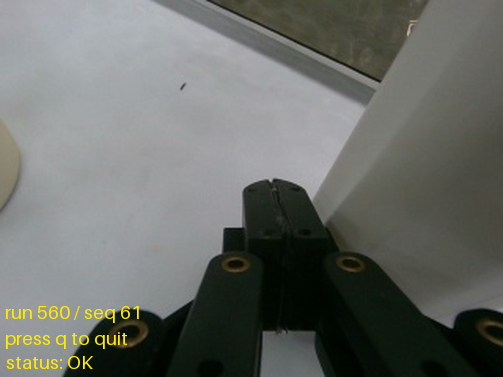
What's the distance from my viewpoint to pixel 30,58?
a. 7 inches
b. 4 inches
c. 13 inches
a
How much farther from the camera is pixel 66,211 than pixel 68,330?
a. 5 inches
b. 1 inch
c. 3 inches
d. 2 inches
b
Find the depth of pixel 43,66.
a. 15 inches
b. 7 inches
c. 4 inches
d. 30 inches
b
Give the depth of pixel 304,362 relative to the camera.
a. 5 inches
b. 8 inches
a
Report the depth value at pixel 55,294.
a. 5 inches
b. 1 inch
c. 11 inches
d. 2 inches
a
